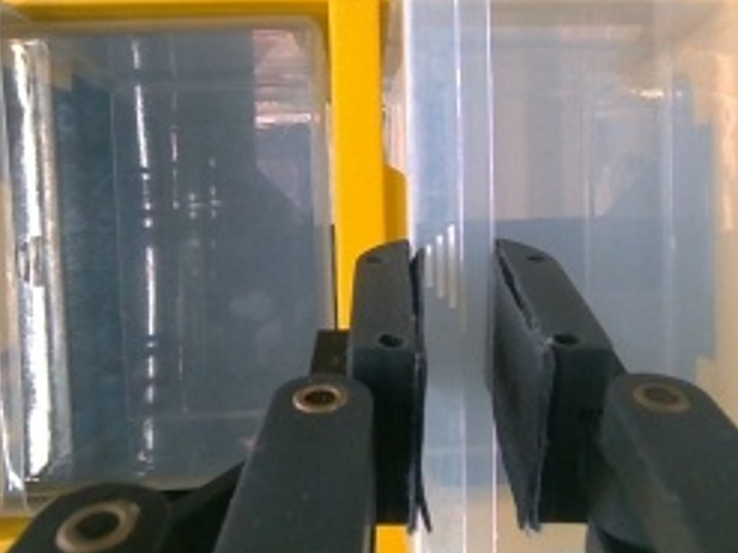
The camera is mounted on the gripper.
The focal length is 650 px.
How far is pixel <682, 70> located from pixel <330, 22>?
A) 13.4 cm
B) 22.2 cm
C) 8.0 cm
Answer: C
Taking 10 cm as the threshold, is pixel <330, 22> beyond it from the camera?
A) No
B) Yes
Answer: B
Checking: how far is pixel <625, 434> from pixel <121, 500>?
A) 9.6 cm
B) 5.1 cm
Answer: B
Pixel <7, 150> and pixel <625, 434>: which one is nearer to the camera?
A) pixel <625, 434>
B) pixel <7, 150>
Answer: A
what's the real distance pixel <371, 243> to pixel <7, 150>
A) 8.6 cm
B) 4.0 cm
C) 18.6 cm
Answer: A
